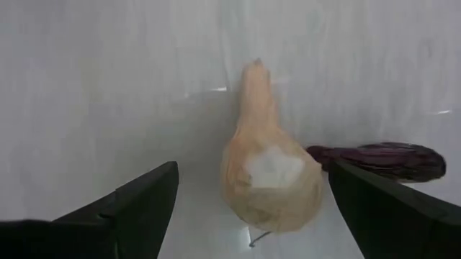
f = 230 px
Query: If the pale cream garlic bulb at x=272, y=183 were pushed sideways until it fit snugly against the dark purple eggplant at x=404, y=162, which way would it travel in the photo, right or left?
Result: right
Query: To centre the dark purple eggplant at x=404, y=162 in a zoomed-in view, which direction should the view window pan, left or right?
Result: right
